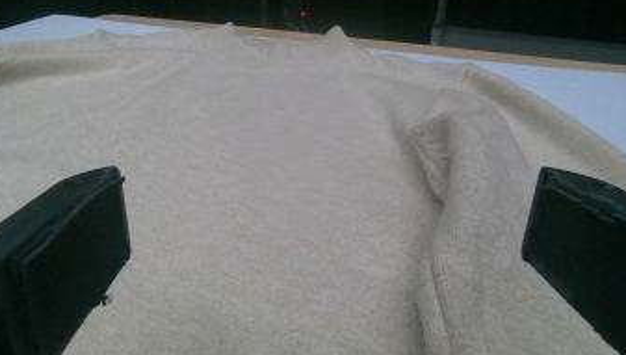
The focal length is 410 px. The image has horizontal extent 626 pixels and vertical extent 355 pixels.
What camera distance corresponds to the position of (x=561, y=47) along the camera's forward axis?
1.52 metres

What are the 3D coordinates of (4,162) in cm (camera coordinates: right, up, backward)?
(-19.7, 0.9, -24.5)

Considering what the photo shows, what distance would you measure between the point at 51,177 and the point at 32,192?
0.01m

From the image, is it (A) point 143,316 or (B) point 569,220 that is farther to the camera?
(A) point 143,316

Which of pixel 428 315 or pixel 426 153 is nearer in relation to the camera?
pixel 428 315

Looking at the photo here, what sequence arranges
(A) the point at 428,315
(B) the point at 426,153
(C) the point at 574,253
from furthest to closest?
(B) the point at 426,153 → (A) the point at 428,315 → (C) the point at 574,253

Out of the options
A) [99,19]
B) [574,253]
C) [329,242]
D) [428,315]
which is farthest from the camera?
[99,19]

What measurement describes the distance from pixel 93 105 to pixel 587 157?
0.35 meters

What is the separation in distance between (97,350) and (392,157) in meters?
0.18

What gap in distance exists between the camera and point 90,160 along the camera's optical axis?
0.820 feet

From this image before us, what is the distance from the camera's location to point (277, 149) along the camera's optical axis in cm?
26.3

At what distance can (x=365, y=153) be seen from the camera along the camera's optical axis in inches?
10.15

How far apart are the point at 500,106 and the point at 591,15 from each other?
60.18 inches

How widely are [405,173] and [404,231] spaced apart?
5.1cm

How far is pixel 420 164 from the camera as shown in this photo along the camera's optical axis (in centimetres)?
24.6

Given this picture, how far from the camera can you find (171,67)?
0.39 metres

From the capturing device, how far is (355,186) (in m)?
0.23

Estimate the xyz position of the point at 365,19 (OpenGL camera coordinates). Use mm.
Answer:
(214, 657, -1673)

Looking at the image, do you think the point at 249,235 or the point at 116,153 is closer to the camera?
the point at 249,235

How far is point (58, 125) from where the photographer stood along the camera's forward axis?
0.946 ft

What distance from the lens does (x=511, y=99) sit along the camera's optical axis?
0.30 metres

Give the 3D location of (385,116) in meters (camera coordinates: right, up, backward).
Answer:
(0.052, 0.045, -0.297)

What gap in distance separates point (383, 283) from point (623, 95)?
0.30m
